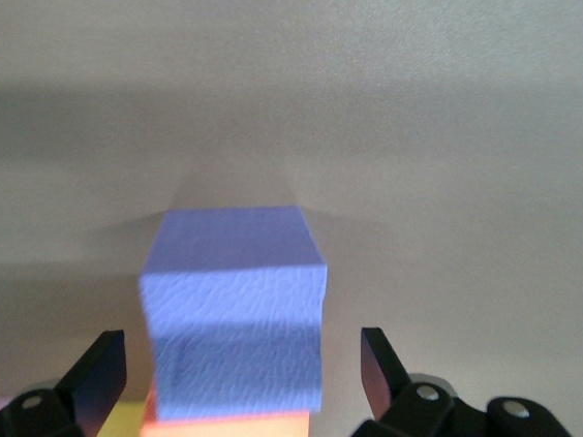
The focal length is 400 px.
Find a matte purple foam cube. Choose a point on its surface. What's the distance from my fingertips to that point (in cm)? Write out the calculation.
Where the fingertips would meet: at (243, 336), depth ≈ 16.4 cm
Matte purple foam cube: at (234, 277), depth ≈ 12.2 cm
Forward = object depth - fingertip depth = 12.2 - 16.4 = -4.2 cm
Right of the fingertips ≈ 0.0 cm
Down from the fingertips ≈ -3.3 cm
Total distance = √(forward² + right² + down²) = √((-4.2)² + 0.0² + (-3.3)²) = 5.3 cm
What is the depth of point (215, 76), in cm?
16.3
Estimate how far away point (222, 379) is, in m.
0.131
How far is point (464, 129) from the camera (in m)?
0.179
